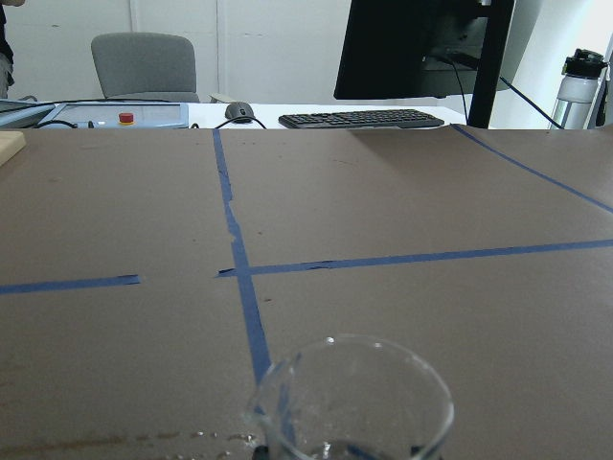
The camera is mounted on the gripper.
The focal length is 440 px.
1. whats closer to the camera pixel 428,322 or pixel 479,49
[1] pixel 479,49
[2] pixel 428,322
2
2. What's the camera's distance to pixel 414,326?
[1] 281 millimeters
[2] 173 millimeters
1
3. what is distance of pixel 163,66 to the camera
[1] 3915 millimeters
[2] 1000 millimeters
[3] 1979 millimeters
3
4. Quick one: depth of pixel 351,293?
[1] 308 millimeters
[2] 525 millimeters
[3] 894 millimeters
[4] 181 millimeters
1
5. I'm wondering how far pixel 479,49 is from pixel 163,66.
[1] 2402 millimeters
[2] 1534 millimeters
2
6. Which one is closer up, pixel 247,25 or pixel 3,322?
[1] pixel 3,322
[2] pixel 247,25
1
